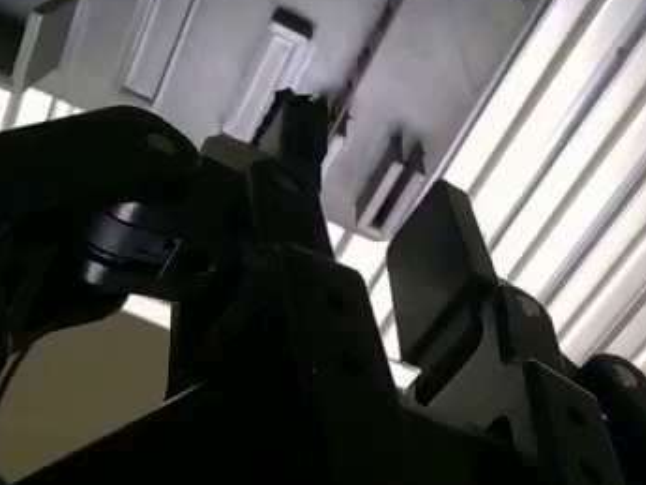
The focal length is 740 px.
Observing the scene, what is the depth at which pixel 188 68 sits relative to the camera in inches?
11.66

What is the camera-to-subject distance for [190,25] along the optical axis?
288mm

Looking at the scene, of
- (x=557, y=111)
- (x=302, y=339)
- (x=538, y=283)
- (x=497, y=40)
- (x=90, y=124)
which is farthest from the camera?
(x=538, y=283)

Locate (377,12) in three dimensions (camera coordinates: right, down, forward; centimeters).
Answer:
(2.1, -8.9, 28.1)

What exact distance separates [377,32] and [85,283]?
213 mm

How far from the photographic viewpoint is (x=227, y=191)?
110 millimetres

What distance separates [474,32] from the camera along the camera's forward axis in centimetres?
28.3

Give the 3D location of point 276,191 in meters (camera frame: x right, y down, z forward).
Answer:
(-0.007, -0.007, 0.108)

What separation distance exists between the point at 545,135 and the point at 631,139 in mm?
37

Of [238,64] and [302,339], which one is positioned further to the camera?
[238,64]

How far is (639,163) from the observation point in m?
0.31

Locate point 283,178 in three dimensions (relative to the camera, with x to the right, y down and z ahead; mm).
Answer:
(-6, -10, 114)

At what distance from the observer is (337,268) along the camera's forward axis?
9.5 centimetres

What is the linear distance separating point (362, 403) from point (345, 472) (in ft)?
0.03

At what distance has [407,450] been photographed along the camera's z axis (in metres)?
0.07

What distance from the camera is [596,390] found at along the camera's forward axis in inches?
4.34

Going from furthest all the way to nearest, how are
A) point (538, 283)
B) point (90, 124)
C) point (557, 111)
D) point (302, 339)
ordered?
point (538, 283)
point (557, 111)
point (90, 124)
point (302, 339)

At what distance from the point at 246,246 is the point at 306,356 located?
0.094 feet

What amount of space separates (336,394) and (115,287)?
39mm

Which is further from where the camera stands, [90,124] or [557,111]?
[557,111]

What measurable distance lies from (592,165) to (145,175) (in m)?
0.26

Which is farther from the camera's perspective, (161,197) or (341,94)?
(341,94)

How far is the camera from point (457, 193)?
0.15 m
